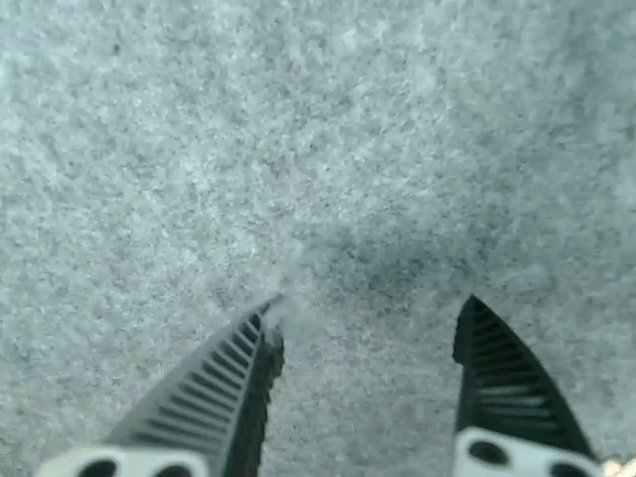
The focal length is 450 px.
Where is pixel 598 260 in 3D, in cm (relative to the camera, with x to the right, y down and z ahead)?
(9.0, 0.7, 14.4)

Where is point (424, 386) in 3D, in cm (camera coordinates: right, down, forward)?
(4.2, 5.6, 17.3)

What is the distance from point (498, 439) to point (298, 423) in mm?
128

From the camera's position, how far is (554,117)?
0.121 metres

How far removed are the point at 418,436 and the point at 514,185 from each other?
0.374ft

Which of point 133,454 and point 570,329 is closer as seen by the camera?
point 133,454

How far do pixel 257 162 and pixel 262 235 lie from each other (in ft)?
0.079

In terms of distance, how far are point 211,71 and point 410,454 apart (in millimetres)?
170

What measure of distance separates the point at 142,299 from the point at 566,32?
149mm

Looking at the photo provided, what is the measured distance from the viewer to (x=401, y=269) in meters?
0.147

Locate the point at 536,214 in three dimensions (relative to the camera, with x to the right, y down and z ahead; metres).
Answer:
(0.066, -0.008, 0.135)

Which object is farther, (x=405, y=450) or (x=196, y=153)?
(x=405, y=450)

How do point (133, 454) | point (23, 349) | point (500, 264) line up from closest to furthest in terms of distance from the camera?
1. point (133, 454)
2. point (500, 264)
3. point (23, 349)

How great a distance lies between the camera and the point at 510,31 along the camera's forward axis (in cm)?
11.1

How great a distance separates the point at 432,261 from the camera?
145mm

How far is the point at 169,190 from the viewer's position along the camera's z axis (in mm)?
136

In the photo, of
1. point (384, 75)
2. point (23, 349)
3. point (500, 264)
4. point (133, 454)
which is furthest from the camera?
point (23, 349)

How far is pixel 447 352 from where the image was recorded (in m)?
0.164

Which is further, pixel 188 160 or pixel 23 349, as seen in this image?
pixel 23 349

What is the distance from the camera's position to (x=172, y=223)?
5.55 inches

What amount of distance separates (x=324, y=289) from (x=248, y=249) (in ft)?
0.095

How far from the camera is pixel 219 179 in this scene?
134 mm

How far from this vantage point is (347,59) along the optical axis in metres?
0.117
